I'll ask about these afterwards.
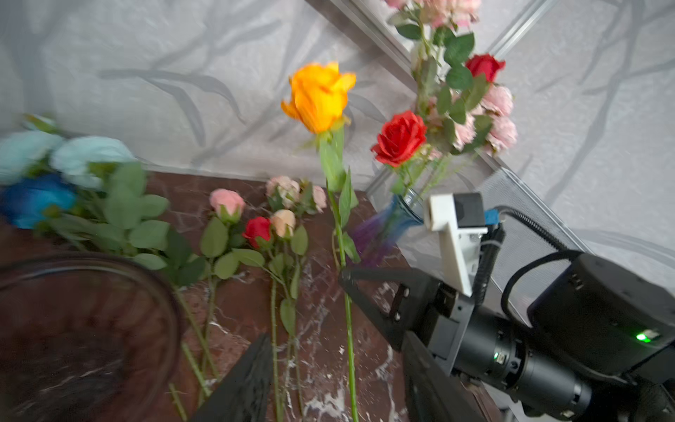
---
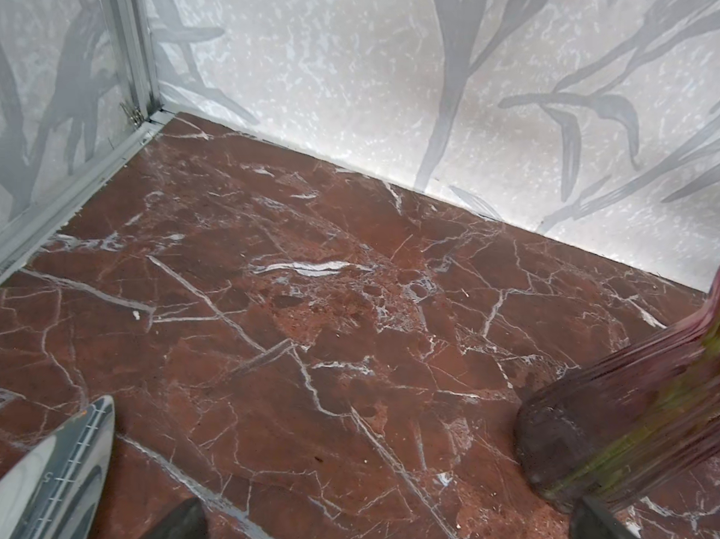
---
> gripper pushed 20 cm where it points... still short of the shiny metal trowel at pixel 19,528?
No
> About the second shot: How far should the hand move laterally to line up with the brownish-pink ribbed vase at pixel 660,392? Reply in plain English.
16.7 cm right, approximately.
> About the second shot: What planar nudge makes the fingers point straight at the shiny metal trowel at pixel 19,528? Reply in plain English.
Translate 19.3 cm left and 9.6 cm down.
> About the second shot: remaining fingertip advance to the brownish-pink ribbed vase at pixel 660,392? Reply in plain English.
Approximately 11.4 cm.
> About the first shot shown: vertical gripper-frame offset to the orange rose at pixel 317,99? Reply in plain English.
Offset is 7.4 cm up.
